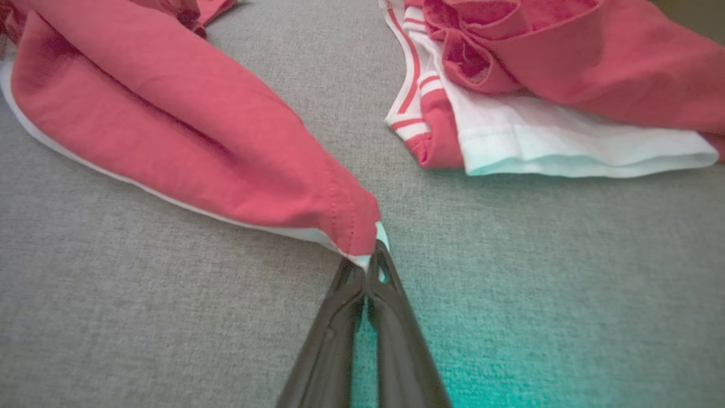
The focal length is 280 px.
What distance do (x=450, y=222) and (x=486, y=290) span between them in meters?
0.028

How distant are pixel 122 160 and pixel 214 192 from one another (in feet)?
0.148

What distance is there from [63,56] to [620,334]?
0.260m

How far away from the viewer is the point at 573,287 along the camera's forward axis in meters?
0.099

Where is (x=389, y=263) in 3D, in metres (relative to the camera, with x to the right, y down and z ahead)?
(0.008, 0.012, 0.087)

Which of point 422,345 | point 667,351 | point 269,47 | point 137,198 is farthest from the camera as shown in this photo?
point 269,47

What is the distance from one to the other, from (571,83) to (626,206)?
0.058 metres

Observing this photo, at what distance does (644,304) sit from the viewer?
3.77 inches

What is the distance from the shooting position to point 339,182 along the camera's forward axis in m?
0.094

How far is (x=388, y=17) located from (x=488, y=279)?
0.649 feet

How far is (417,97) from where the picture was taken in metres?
0.139

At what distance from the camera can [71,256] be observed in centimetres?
9.9

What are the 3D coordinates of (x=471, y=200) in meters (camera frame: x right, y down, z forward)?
(0.045, -0.011, 0.115)

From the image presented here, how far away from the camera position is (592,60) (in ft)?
0.318

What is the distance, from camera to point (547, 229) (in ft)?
0.359

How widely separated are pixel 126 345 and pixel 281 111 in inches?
3.71

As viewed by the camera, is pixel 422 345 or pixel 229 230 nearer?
pixel 422 345

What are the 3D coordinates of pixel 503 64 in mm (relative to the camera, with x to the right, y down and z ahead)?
(60, -69, 116)

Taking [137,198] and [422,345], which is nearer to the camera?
[422,345]

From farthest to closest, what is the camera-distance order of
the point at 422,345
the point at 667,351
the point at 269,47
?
the point at 269,47 → the point at 667,351 → the point at 422,345

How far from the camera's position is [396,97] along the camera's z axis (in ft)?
0.482

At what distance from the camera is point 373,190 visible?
116mm

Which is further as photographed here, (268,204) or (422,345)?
(268,204)
